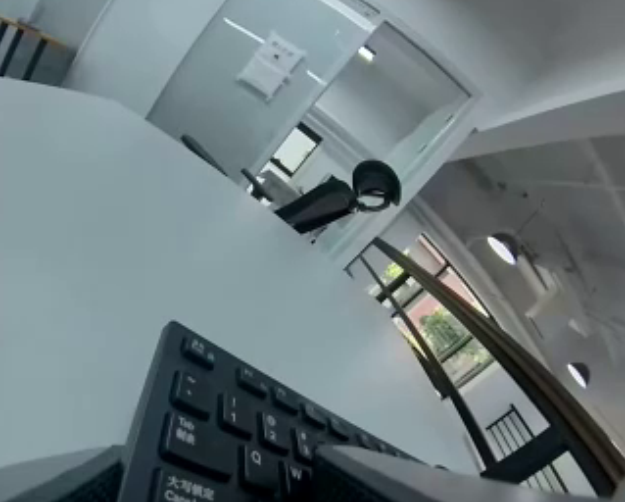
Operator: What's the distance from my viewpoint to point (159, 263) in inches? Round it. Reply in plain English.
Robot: The picture puts point (159, 263) at a depth of 8 inches.
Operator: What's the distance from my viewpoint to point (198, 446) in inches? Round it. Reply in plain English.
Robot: The picture puts point (198, 446) at a depth of 3 inches.
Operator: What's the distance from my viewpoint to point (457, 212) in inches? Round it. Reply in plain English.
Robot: The picture puts point (457, 212) at a depth of 192 inches.
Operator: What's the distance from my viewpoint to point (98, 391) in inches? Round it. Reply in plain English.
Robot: The picture puts point (98, 391) at a depth of 4 inches.
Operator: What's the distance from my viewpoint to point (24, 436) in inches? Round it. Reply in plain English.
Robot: The picture puts point (24, 436) at a depth of 2 inches.
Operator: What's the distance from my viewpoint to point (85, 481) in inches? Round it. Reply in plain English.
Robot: The picture puts point (85, 481) at a depth of 2 inches.
